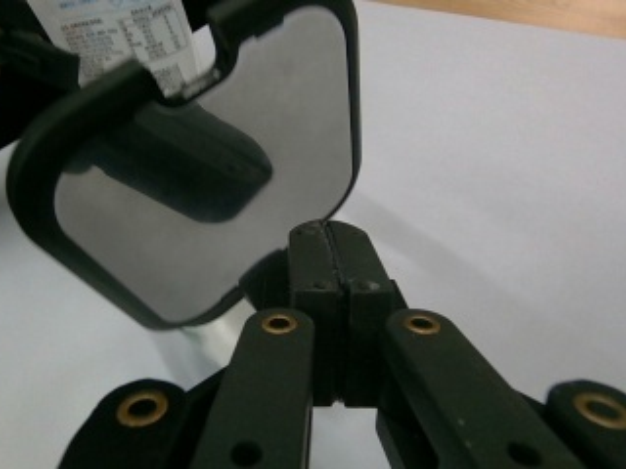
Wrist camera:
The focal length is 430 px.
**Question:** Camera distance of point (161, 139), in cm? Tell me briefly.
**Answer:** 7.6 cm.

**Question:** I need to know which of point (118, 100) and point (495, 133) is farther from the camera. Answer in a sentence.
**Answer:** Point (495, 133) is further away.

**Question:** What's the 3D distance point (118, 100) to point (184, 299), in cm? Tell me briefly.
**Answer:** Roughly 5.4 cm.

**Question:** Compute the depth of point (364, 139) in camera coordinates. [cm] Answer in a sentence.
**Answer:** The camera is 29.5 cm from point (364, 139).

